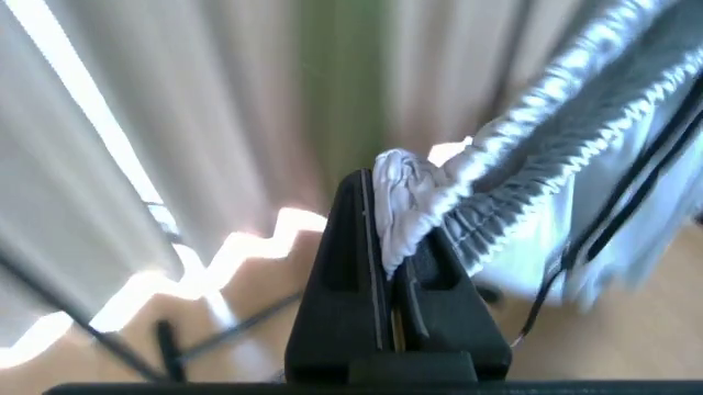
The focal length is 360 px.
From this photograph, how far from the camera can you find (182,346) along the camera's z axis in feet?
2.681

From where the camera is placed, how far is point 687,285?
0.949 metres

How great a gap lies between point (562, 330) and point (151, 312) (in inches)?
39.90

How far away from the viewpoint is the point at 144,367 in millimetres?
783

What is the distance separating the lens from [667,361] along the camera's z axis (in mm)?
832

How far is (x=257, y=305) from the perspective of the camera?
0.892 metres

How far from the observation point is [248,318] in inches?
34.27

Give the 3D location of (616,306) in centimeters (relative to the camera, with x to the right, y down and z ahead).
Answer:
(69.4, 28.7, 91.3)

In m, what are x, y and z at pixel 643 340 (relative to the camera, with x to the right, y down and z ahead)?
(0.717, 0.353, 0.859)

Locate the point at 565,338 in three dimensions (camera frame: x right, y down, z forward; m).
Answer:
(0.527, 0.347, 0.860)

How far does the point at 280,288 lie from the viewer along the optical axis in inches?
36.32

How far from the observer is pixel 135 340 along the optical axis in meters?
0.824

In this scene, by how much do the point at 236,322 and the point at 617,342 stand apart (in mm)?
925

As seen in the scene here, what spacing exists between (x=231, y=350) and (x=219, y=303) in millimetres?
127

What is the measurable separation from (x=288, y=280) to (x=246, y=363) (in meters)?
0.220

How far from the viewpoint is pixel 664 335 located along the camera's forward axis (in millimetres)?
867

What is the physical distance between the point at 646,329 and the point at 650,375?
11.1cm
